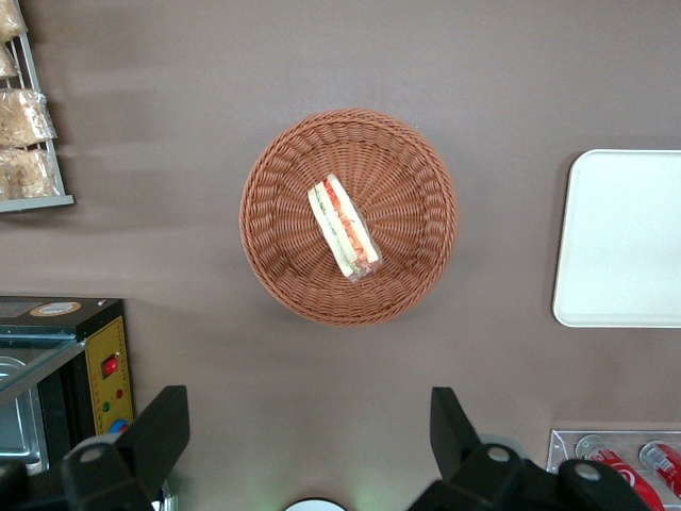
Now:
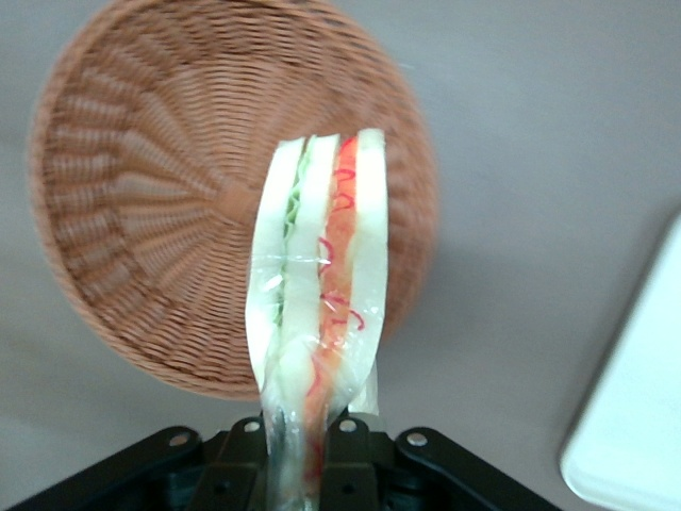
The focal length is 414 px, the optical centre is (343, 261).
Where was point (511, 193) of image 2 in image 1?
[486, 176]
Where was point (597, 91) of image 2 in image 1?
[514, 115]
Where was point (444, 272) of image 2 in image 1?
[463, 226]
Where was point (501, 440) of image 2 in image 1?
[519, 310]
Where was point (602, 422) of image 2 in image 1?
[568, 282]
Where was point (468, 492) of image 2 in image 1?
on the gripper
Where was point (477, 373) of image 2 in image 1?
[495, 276]
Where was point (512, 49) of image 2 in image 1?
[467, 106]
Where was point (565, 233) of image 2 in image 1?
[519, 188]
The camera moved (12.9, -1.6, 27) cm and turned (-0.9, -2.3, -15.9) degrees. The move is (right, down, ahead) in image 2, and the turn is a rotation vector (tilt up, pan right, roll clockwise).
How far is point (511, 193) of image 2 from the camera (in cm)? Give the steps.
Same point in image 1: (486, 176)
Lens distortion: small
Without the rotation = (486, 176) rotated by (0.9, 2.3, 15.9) degrees = (524, 213)
Disparity in y = 213 - 193 = 20 px
Pixels from centre = 213 - 261 = -48 px
Depth = (focal length · move down - pixels from centre · move ahead) / disparity = (414 · (-1.6) - (-48) · 27) / 20 = (-662.4 - (-1296)) / 20 = 633.6 / 20 = 31.7 cm
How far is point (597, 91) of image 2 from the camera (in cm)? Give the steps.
Same point in image 1: (514, 115)
Lens distortion: small
Without the rotation = (514, 115) rotated by (0.9, 2.3, 15.9) degrees = (570, 161)
Disparity in y = 161 - 91 = 70 px
Pixels from centre = 161 - 261 = -100 px
Depth = (focal length · move down - pixels from centre · move ahead) / disparity = (414 · (-1.6) - (-100) · 27) / 70 = (-662.4 - (-2700)) / 70 = 2037.6 / 70 = 29.1 cm
